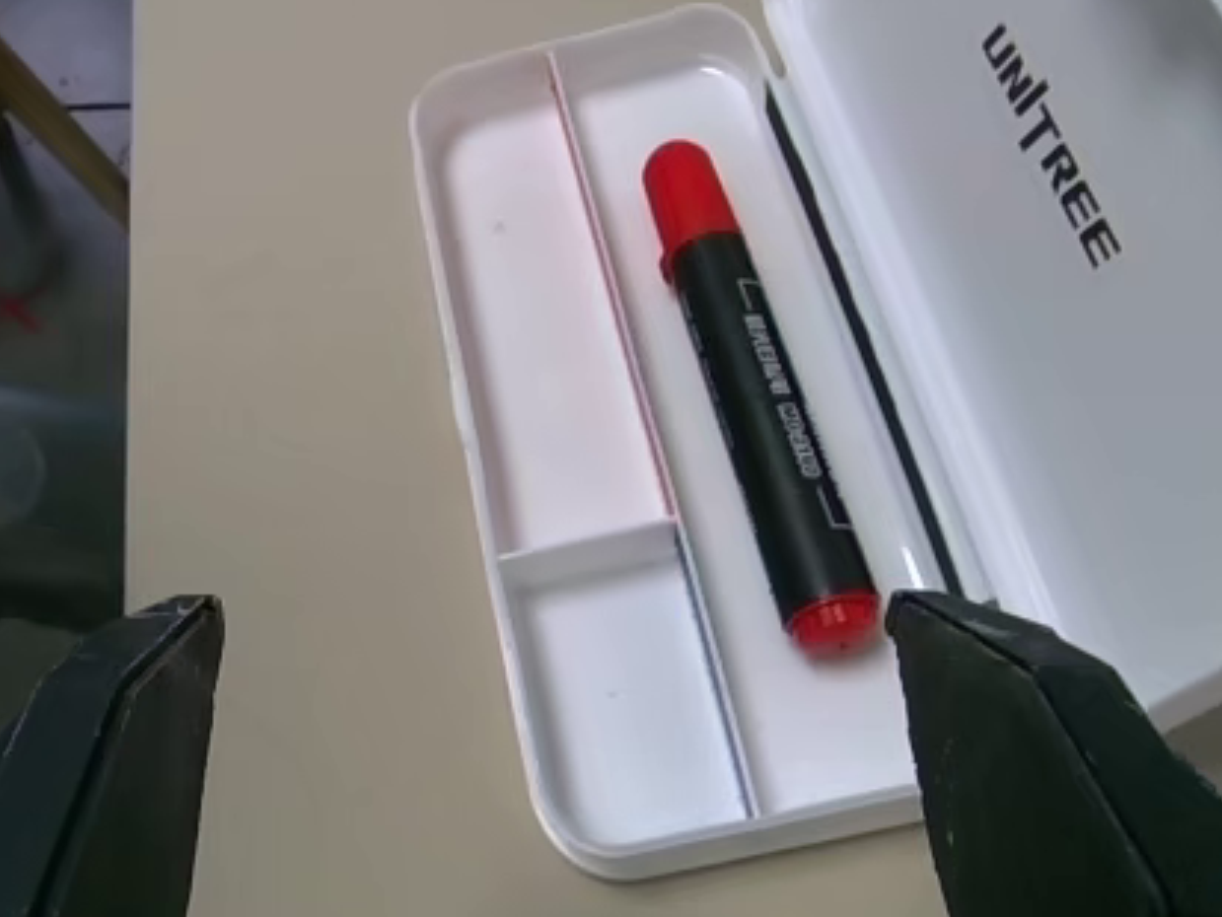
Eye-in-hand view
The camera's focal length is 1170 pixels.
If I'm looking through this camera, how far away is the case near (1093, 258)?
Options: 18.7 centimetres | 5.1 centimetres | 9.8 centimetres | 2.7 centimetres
18.7 centimetres
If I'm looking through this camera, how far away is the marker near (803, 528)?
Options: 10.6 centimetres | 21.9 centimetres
21.9 centimetres
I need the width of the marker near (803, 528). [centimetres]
1.7 centimetres
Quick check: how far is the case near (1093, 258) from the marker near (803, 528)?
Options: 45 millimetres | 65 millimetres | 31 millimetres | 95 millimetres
65 millimetres
